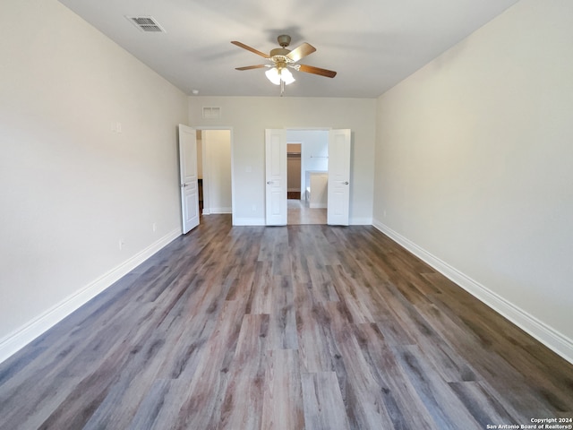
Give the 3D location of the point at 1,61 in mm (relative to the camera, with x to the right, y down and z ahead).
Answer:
(-1900, -1023, 1903)

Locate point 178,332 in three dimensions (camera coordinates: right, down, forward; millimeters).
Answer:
(-845, 922, 2236)

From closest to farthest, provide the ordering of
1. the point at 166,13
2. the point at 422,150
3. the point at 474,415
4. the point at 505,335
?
the point at 474,415 < the point at 505,335 < the point at 166,13 < the point at 422,150

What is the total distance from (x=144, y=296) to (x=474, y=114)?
12.4 ft

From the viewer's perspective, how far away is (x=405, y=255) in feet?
13.6

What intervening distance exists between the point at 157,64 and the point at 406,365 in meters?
4.47

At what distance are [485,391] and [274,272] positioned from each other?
2.29 meters

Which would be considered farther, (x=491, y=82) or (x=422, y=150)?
(x=422, y=150)

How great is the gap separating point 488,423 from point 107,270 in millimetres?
3419

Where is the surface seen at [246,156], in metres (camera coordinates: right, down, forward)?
(-0.84, -1.23, 6.00)

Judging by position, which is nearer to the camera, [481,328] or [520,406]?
[520,406]

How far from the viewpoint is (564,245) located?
78.7 inches

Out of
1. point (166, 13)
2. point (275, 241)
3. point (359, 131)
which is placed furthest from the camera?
point (359, 131)

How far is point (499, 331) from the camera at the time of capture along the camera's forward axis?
2.25 metres

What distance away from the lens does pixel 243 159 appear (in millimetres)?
6012

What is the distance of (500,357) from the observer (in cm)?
194

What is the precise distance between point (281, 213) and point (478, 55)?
4164 millimetres

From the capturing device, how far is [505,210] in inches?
99.1

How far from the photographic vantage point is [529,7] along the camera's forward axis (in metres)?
2.24

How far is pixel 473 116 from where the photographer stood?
291 cm

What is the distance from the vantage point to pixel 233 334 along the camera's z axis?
2213 millimetres

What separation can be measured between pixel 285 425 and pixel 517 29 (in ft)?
11.0

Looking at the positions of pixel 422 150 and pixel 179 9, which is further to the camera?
pixel 422 150
